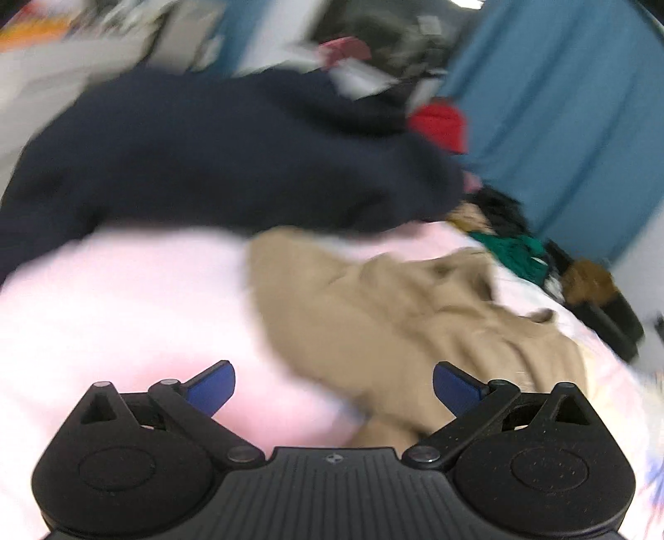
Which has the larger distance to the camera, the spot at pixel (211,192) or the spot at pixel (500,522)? the spot at pixel (211,192)
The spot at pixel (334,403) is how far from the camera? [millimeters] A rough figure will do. 221 mm
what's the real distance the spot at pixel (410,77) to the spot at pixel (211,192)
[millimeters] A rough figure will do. 1064 mm
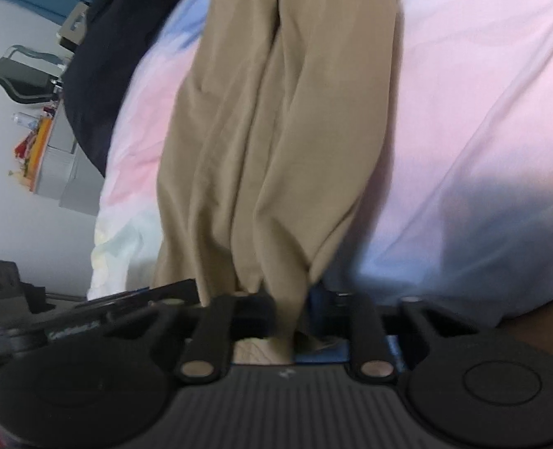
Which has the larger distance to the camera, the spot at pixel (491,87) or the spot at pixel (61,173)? the spot at pixel (61,173)
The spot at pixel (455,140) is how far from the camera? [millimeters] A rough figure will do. 128 mm
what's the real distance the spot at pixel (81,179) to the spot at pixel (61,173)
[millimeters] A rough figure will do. 98 mm
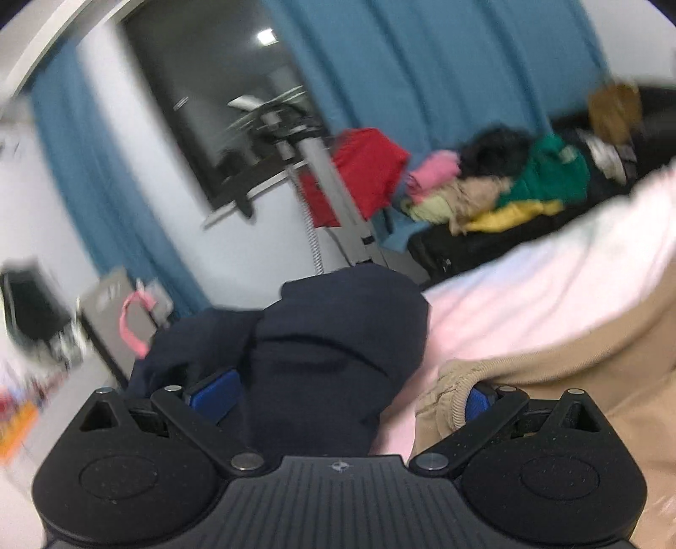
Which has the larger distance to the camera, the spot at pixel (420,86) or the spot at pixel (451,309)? the spot at pixel (420,86)
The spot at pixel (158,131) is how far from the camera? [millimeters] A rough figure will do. 1548 mm
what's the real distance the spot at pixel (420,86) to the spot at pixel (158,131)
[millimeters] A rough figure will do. 1577 mm
